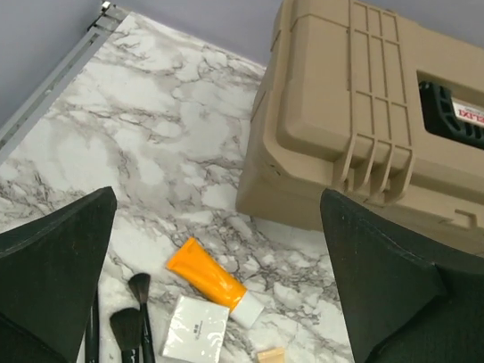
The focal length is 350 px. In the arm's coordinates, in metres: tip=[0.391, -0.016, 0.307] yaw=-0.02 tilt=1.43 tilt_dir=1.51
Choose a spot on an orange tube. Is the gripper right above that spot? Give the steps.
Orange tube: at (210, 282)
Going straight down, the gripper lands at: (157, 301)
Offset right in the image ≈ 0.057 m
Offset up in the image ≈ 0.020 m
Image right, in the arm's axes = (cos(yaw), sin(yaw)) = (cos(-0.02), sin(-0.02)) = (1.000, -0.020)
Image up, in the arm's axes = (-sin(yaw), cos(yaw)) = (0.020, 1.000)
Move = offset right × image right + offset up × image up = 0.057 × (1.000, -0.020) + 0.020 × (0.020, 1.000) = (0.057, 0.019) m
New position = tip + move = (0.391, -0.016) + (0.057, 0.019) = (0.448, 0.003) m
Length of the move = √(0.057² + 0.019²) = 0.060 m
Lined up (within 0.02 m)? 0.060 ≥ 0.02, so no
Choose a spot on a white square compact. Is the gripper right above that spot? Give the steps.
White square compact: at (196, 330)
Going straight down, the gripper lands at: (157, 301)
Offset right in the image ≈ 0.038 m
Offset up in the image ≈ -0.032 m
Image right, in the arm's axes = (cos(yaw), sin(yaw)) = (cos(-0.02), sin(-0.02)) = (1.000, -0.020)
Image up, in the arm's axes = (-sin(yaw), cos(yaw)) = (0.020, 1.000)
Move = offset right × image right + offset up × image up = 0.038 × (1.000, -0.020) + (-0.032) × (0.020, 1.000) = (0.037, -0.033) m
New position = tip + move = (0.391, -0.016) + (0.037, -0.033) = (0.428, -0.049) m
Length of the move = √(0.037² + (-0.033)²) = 0.050 m
Lined up (within 0.02 m)? 0.050 ≥ 0.02, so no
